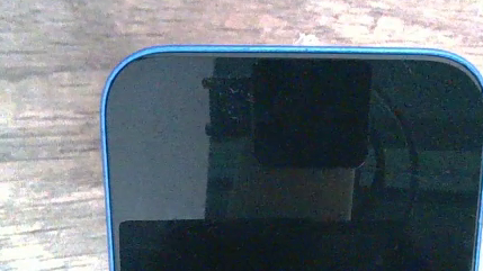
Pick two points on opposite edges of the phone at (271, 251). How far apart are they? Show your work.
Real span ≈ 7.1 cm
Edge pixels: (109, 251), (477, 251)
Span in the image = 477 - 109 = 368 px
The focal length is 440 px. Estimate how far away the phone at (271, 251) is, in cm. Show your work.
Depth = focal length * real span / span in the image = 440 * 7.1 / 368 = 8.5 cm
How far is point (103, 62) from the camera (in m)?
0.124
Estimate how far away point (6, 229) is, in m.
0.129
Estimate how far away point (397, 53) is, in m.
0.078
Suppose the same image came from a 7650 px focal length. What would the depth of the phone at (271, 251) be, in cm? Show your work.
Depth = focal length * real span / span in the image = 7650 * 7.1 / 368 = 147.6 cm
